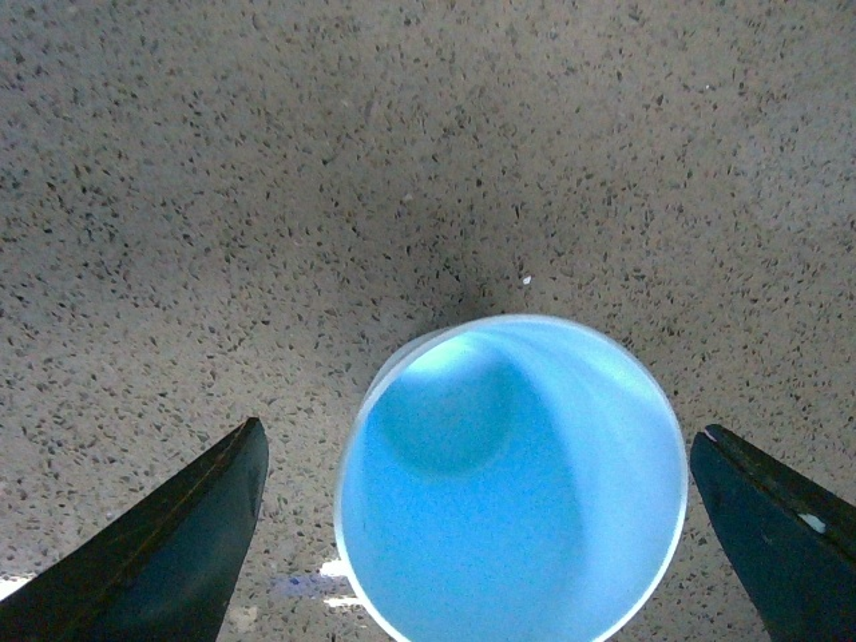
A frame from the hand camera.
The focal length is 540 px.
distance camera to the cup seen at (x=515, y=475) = 18 cm.
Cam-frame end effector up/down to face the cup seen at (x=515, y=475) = Down.
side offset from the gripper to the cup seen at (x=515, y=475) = 2 cm to the right.
